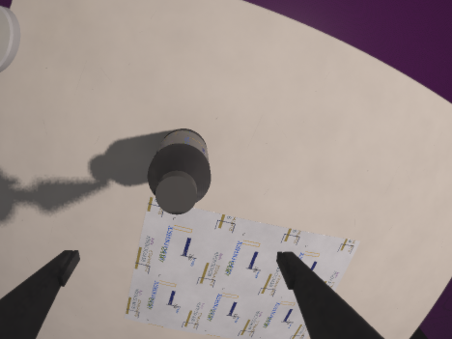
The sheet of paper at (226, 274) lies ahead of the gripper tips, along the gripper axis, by 21.0 cm.
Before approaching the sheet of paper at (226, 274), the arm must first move 5.1 cm to the right and 16.3 cm down.
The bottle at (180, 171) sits 8.9 cm from the gripper's fingertips.
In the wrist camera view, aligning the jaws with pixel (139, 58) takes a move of 5.2 cm to the left and 11.2 cm up.
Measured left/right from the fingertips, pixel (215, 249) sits 3.5 cm to the right.
